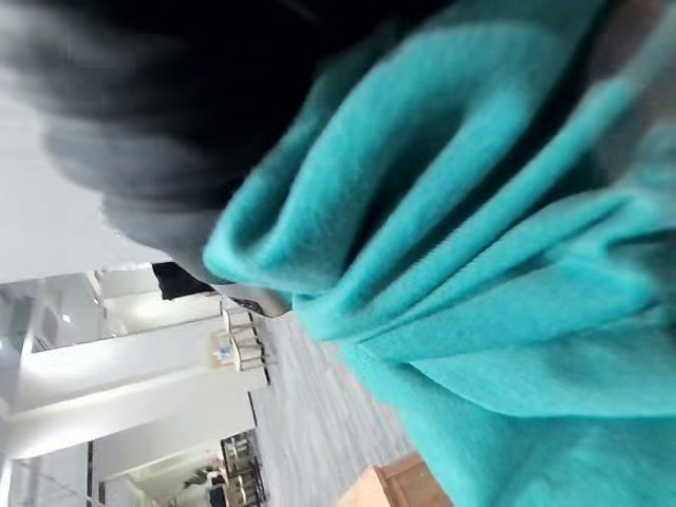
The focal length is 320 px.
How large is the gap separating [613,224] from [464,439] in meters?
0.05

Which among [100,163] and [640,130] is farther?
[100,163]

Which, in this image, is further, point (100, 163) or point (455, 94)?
point (100, 163)

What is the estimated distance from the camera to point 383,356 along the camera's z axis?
0.07 meters

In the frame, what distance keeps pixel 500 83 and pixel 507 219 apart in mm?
21

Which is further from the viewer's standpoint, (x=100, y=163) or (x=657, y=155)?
(x=100, y=163)

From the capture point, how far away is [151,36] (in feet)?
0.14

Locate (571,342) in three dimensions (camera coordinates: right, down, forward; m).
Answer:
(0.046, 0.015, 0.060)

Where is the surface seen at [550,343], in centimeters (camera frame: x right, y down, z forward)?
(4.2, 1.5, 6.1)

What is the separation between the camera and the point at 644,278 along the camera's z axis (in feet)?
0.17

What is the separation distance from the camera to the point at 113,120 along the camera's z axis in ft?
0.20

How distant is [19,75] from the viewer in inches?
1.85

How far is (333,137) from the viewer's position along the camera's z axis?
0.05 metres

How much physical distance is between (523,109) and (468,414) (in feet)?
0.19

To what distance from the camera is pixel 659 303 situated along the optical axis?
0.06 metres

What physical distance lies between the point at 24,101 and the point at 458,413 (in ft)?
0.33

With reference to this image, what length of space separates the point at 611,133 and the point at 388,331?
0.162ft

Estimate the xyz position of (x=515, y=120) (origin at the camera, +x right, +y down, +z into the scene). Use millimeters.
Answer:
(27, -21, 46)

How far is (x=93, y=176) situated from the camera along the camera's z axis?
72 mm

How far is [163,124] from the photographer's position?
0.06 meters
